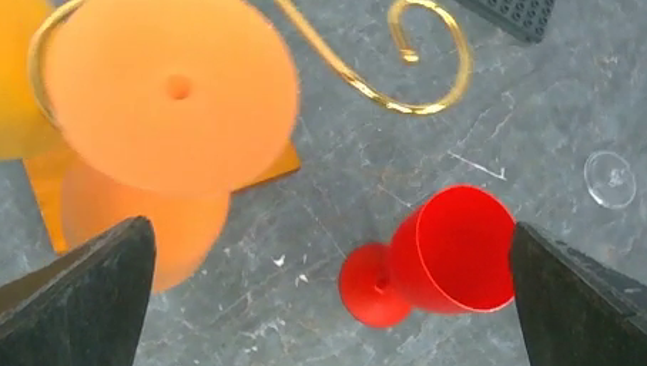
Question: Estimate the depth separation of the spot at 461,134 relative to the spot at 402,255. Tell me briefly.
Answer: 8.5 inches farther.

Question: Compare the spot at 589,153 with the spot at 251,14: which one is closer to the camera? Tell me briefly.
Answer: The spot at 251,14.

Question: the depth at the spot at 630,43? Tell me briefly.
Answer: Roughly 29.6 inches.

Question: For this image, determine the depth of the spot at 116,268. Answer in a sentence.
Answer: Its depth is about 5.0 inches.

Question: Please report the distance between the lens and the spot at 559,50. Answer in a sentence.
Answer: It's 28.0 inches away.

